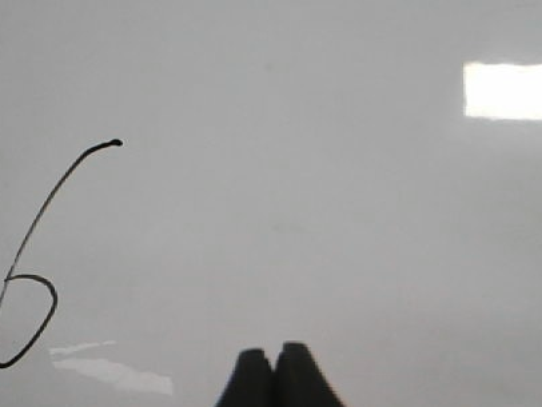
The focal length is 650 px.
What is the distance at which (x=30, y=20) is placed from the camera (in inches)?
15.77

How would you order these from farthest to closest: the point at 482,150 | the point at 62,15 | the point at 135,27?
the point at 62,15 → the point at 135,27 → the point at 482,150

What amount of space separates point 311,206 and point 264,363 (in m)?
0.170

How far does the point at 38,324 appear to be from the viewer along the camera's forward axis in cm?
31.0

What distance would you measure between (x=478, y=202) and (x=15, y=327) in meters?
0.221

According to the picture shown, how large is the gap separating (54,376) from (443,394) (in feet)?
0.568

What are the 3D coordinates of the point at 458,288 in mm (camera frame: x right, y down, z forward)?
(69, 31, 238)

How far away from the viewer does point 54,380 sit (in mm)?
296

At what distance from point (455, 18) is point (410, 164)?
0.068 meters

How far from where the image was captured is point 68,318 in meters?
0.304

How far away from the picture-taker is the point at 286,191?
28.1 centimetres

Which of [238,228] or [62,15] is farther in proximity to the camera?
[62,15]

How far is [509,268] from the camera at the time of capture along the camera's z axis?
23.4cm

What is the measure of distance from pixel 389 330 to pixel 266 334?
0.050 meters

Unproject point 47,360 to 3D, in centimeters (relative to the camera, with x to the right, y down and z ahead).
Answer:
(-10.3, 7.2, 30.1)

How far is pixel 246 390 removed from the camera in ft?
0.313

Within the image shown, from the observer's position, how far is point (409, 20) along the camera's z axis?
28.6cm

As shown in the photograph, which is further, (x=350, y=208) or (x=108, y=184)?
(x=108, y=184)

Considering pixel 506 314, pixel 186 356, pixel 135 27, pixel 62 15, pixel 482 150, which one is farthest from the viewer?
pixel 62 15

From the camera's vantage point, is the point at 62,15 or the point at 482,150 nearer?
the point at 482,150

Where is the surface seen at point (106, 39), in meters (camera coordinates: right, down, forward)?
(-0.091, -0.090, 0.364)

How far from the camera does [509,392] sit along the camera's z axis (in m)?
0.221

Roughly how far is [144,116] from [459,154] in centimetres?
15.6
